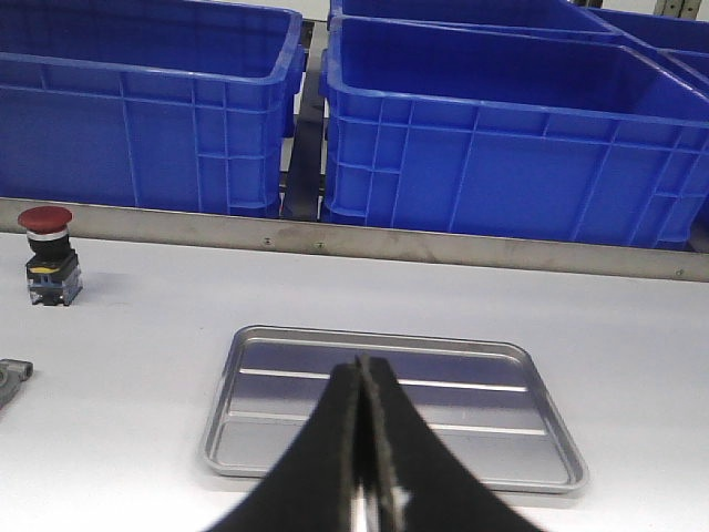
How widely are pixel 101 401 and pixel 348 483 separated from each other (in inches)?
13.55

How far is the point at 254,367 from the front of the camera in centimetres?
40.9

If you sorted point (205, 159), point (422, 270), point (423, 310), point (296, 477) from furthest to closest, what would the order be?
point (422, 270), point (205, 159), point (423, 310), point (296, 477)

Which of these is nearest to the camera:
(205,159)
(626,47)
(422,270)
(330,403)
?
(330,403)

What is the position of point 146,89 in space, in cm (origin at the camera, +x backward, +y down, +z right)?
(-50.1, -15.0, -18.6)

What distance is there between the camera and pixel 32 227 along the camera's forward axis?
0.425 m

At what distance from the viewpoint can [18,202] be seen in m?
0.560

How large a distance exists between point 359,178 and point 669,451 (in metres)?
0.350

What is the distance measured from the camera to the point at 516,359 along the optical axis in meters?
0.443

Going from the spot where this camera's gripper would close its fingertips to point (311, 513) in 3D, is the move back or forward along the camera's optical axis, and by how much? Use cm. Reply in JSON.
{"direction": "back", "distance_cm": 5.2}

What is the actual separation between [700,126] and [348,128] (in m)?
0.330

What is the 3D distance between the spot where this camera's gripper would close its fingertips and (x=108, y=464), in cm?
26.7

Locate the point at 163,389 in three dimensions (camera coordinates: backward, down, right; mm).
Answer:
(-382, 95, -131)

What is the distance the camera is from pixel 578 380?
436 mm

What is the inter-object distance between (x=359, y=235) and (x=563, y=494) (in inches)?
12.67

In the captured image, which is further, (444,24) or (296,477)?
(444,24)

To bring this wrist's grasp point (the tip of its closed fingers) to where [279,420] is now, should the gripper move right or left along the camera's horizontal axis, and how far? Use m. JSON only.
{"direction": "left", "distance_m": 0.050}

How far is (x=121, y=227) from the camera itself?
1.884ft

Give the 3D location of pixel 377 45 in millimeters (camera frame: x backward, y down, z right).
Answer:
(-769, -291, 37)

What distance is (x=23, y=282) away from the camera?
0.488 metres

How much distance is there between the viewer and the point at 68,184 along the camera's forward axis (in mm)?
559

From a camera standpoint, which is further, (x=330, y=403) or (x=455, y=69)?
(x=455, y=69)

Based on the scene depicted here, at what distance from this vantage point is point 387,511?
6.7cm

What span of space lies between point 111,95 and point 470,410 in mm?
413

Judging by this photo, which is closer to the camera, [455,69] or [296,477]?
[296,477]

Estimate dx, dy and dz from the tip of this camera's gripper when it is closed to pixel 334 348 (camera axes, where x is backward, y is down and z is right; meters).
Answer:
(-0.322, 0.045, -0.017)

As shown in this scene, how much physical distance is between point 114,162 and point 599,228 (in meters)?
0.507
